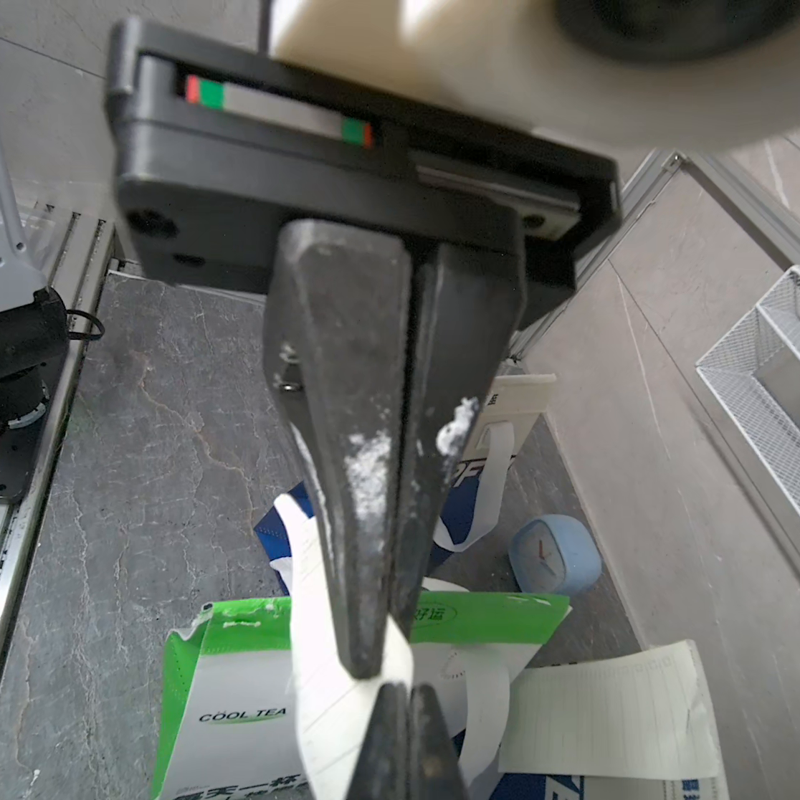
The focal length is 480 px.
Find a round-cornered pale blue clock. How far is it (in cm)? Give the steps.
Location: (556, 563)
Endpoints: (514, 572), (593, 541)
Apparent span = √((593 − 514)² + (572 − 541)²) = 85 px
True span ≈ 10.6 cm
Depth = focal length × true span ÷ apparent span = 480 × 10.6 ÷ 85 = 59.9 cm
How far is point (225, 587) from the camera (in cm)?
46.2
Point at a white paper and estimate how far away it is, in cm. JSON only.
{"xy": [608, 718], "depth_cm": 30.9}
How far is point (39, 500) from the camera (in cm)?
44.0
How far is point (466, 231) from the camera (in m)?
0.08
